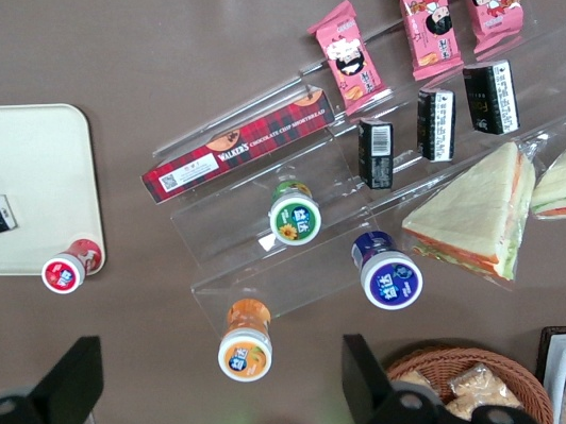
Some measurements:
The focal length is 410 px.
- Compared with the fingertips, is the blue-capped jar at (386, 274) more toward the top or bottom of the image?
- Top.
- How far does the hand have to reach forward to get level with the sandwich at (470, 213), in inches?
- 9.4 in.
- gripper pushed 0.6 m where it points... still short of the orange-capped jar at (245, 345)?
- No.
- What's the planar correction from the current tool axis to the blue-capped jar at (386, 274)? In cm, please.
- Right: 13.6 cm / down: 4.9 cm.
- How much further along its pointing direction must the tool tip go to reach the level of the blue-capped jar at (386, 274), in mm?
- 228 mm.
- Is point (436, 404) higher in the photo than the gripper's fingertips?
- No.
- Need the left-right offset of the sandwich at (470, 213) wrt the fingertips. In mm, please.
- Right: 218 mm.
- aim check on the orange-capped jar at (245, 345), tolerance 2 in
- No.
